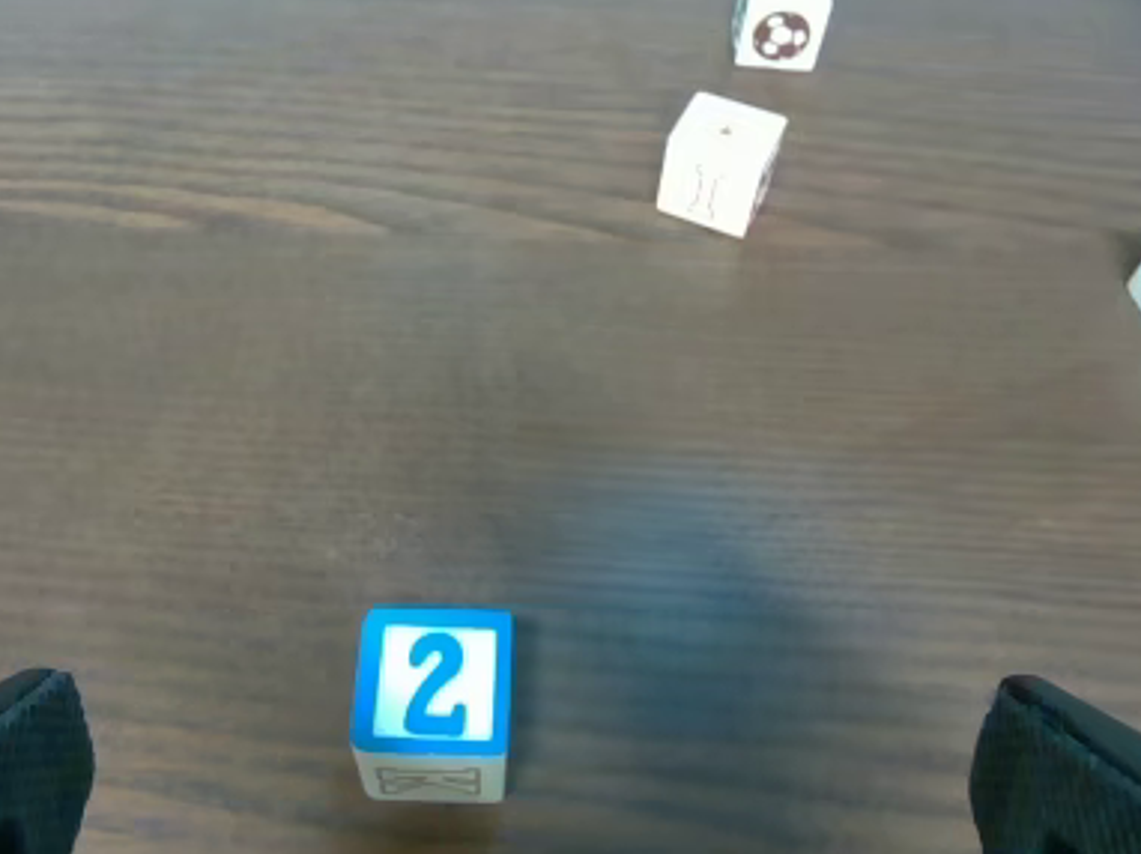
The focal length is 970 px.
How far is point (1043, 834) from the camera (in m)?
0.083
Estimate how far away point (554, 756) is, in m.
0.209
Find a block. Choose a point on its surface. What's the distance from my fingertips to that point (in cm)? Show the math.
Where the fingertips would meet: pixel (513, 726), depth ≈ 9.5 cm
Block: pixel (434, 649), depth ≈ 19.0 cm
Forward = object depth − fingertip depth = 19.0 − 9.5 = 9.5 cm
Right of the fingertips ≈ -1.6 cm
Down from the fingertips ≈ 1.9 cm
Distance = √(forward² + right² + down²) = √(9.5² + (-1.6)² + 1.9²) = 9.8 cm
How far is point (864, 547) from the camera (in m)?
0.244
